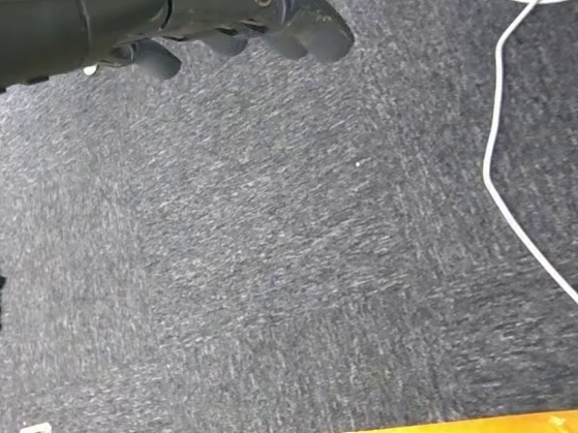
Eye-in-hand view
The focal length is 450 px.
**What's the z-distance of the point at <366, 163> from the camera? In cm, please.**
I'd estimate 64.8 centimetres.

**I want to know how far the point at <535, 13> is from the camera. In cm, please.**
Close to 56.9 centimetres.

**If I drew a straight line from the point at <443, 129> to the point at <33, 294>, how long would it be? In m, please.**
Roughly 0.934 metres in a straight line.

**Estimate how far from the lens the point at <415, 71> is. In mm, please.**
About 631 millimetres from the camera.

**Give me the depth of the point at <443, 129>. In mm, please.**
About 604 millimetres.

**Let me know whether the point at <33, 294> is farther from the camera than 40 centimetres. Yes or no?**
yes

